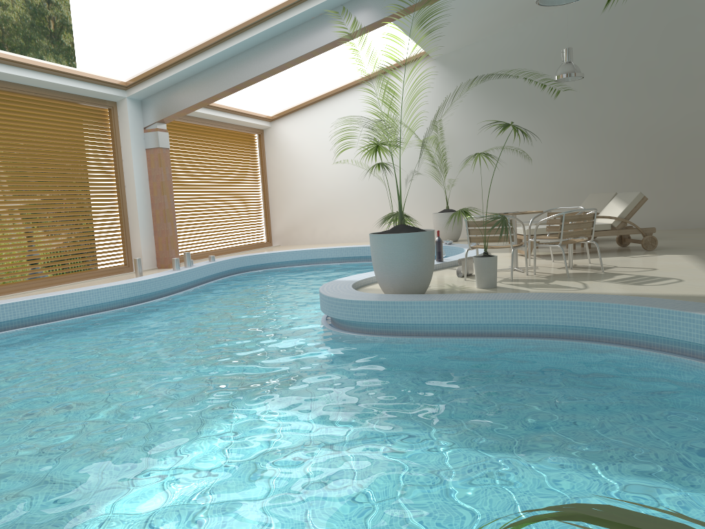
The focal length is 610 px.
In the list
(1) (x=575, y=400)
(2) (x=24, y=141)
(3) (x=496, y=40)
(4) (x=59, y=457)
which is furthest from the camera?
(3) (x=496, y=40)

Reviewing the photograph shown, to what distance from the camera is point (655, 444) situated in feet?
9.37

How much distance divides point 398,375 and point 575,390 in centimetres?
118

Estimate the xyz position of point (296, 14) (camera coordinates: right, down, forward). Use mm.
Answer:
(-863, -3838, 9389)

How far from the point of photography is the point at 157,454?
123 inches

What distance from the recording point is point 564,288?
5.94 meters

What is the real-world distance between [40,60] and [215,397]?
7264 mm

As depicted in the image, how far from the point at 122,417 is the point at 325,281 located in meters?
6.24

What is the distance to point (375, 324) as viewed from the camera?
5.64 meters

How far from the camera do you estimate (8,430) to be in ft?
12.0

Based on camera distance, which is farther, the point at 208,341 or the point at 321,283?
the point at 321,283

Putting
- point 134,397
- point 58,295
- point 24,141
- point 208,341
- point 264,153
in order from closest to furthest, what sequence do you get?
point 134,397 < point 208,341 < point 58,295 < point 24,141 < point 264,153

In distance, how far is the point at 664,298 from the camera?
16.7 ft

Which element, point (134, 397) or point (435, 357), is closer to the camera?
point (134, 397)

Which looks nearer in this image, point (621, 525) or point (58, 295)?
point (621, 525)

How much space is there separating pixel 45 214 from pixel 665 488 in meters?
9.46

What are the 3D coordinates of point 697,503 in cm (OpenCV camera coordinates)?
(130, 90, 231)

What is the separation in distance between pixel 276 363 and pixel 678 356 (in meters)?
2.93

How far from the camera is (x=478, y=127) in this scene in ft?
45.4

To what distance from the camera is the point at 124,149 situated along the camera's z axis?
1079cm

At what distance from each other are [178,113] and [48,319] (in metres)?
4.76

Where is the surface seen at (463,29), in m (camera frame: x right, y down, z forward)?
(2.26, -4.81, 12.49)

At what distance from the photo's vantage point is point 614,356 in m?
4.39
